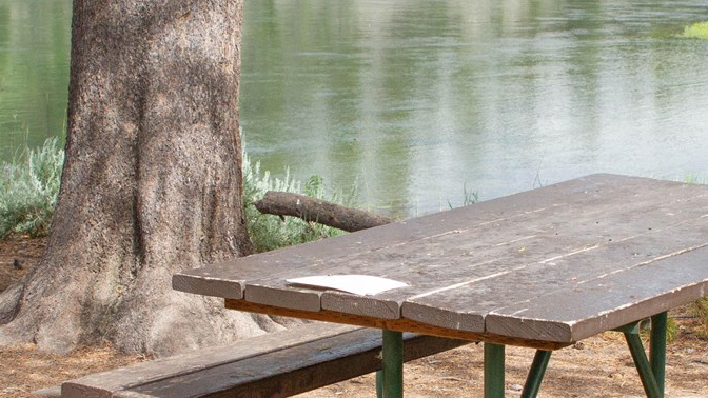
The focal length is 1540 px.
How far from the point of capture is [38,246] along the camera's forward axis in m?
8.29

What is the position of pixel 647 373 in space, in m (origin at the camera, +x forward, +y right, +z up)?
(4.14, 0.80, -0.47)

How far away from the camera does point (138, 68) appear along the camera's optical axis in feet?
19.3

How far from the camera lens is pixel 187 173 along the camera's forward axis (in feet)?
19.4

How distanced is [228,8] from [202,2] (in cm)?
12

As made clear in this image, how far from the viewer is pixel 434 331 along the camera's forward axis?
3.06m

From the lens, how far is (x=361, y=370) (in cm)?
390

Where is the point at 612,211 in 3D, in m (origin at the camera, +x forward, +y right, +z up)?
(4.25, 0.72, -0.03)

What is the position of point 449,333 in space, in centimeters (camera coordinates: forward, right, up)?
(310, 19, -27)

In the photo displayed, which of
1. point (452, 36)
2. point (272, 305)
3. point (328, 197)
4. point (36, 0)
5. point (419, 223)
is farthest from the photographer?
point (36, 0)

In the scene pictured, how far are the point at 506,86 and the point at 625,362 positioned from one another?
1410 centimetres

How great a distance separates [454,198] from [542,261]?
29.7ft

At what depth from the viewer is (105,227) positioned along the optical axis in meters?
5.91

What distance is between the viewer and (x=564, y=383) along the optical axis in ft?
18.7

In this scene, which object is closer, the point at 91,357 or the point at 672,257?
the point at 672,257

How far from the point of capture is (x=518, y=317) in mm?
2844

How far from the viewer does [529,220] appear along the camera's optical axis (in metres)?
4.10

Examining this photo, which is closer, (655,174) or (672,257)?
(672,257)

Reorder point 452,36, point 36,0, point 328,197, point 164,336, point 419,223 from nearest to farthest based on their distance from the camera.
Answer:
point 419,223 → point 164,336 → point 328,197 → point 452,36 → point 36,0

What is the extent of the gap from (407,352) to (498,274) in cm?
74

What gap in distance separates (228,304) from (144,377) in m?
0.39

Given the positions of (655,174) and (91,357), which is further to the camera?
(655,174)

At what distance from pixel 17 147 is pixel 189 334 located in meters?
9.86
